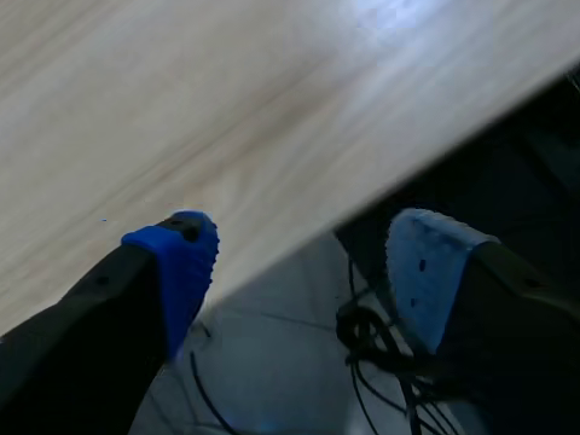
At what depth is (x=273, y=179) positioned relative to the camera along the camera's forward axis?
16.6 cm

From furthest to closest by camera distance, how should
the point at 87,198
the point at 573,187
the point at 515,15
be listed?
the point at 573,187, the point at 87,198, the point at 515,15

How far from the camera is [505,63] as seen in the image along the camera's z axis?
6.09 inches

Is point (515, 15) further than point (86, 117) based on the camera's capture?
No

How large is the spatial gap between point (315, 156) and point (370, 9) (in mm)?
56

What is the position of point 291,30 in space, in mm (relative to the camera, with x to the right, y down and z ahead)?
(1, -68, 171)

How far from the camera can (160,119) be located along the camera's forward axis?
0.178 meters

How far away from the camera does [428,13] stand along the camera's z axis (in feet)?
0.531

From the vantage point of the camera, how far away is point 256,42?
17.4cm

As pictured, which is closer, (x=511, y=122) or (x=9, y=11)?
(x=9, y=11)

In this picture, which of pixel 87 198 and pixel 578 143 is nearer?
pixel 87 198

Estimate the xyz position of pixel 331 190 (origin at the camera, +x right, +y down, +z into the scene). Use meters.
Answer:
(0.014, -0.009, 0.161)

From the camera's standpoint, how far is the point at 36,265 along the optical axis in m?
0.181

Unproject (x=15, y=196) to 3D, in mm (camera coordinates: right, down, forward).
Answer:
(-112, -9, 187)

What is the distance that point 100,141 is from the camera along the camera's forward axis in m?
0.182

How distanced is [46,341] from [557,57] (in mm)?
162

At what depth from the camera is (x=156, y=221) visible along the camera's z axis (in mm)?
173

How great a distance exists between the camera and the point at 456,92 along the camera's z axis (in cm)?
15.7

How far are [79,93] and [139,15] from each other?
40mm

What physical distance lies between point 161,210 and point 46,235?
0.050m

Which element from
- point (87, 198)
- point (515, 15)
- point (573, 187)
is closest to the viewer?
point (515, 15)

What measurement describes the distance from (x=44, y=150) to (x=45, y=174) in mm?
10

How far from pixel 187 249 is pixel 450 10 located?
118mm
